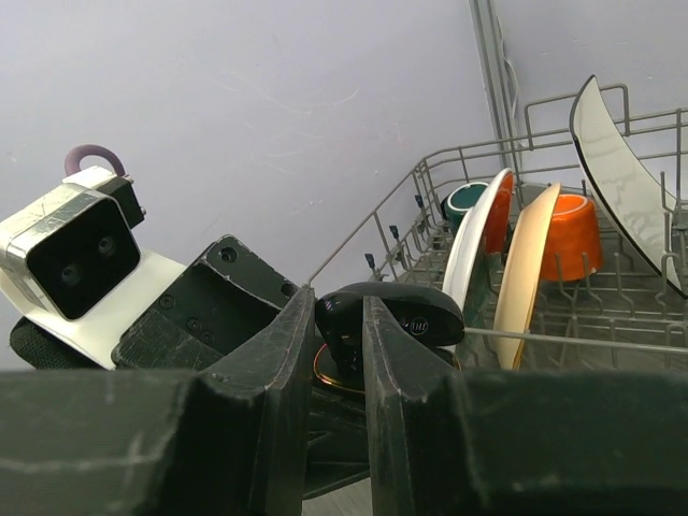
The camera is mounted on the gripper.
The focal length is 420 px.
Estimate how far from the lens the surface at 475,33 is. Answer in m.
0.751 meters.
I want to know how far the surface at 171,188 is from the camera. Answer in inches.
22.7 inches.
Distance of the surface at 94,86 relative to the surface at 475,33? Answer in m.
0.624 meters.
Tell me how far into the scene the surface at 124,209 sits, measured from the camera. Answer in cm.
17.9 centimeters.
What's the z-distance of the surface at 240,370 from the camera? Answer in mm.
81 millimeters.
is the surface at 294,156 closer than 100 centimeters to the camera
Yes.
